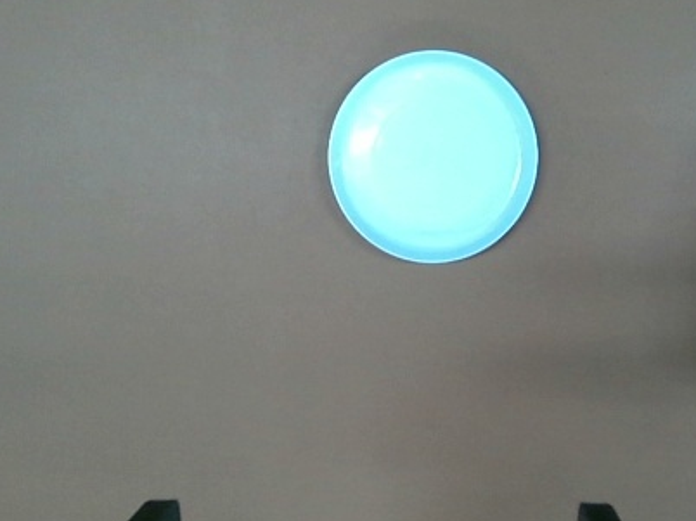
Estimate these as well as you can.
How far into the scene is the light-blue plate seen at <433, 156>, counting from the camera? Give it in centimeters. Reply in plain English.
The distance between the lens and the light-blue plate seen at <433, 156> is 60.0 centimeters.

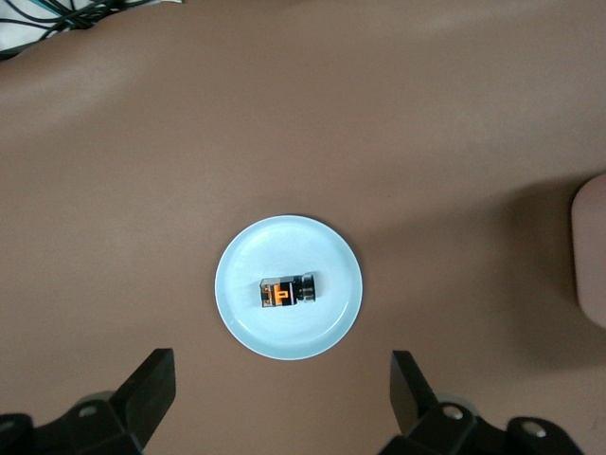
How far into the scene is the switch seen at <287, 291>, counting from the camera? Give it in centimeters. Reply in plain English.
The distance between the lens and the switch seen at <287, 291> is 44.3 centimeters.

